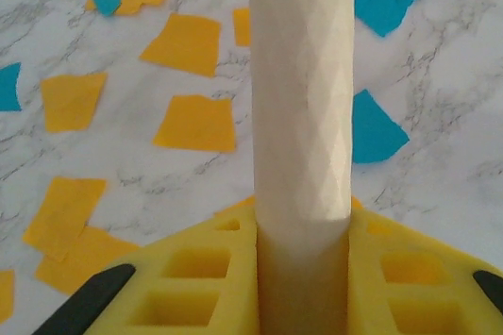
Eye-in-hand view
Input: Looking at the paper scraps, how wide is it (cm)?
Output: approximately 5.5 centimeters
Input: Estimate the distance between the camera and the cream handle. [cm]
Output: approximately 7.0 centimeters
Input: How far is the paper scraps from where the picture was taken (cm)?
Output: approximately 31.3 centimeters
